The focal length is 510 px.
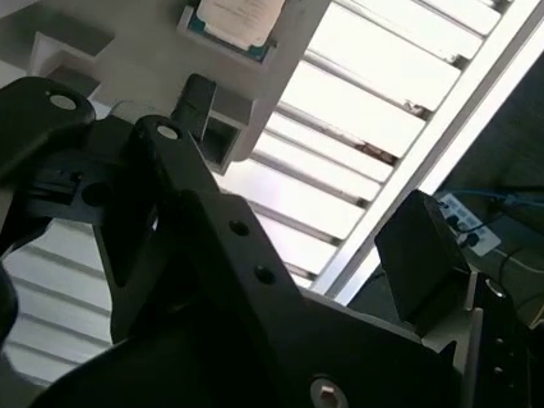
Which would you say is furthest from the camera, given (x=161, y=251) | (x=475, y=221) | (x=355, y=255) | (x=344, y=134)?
(x=475, y=221)

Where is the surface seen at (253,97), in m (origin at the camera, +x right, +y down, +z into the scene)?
(-0.012, -0.069, 0.324)

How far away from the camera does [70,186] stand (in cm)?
9.7

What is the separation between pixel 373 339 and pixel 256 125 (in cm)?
26.0

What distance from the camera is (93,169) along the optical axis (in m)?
0.097

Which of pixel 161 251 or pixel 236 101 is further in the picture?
pixel 236 101

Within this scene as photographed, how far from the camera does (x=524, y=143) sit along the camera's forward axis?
4.052 feet

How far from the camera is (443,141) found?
345mm

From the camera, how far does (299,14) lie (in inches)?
11.52

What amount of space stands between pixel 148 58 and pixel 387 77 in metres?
0.152

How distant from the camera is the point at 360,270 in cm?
40.7

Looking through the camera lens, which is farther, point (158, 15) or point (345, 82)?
point (345, 82)

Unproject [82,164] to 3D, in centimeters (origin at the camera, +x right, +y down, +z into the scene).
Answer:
(-3.6, -0.8, 9.6)

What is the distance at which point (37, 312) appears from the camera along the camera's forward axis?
445mm

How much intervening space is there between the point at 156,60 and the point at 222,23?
0.176ft

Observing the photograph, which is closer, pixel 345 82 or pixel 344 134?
pixel 345 82

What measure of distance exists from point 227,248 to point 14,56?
300 mm

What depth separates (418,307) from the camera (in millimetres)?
125

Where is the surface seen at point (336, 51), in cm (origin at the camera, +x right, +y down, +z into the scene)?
(4.0, -9.5, 31.2)

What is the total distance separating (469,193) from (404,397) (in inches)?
51.84

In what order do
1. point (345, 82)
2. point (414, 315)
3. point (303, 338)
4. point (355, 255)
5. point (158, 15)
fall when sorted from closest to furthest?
1. point (303, 338)
2. point (414, 315)
3. point (158, 15)
4. point (345, 82)
5. point (355, 255)

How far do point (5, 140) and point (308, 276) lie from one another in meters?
0.349

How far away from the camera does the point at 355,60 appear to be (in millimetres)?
316
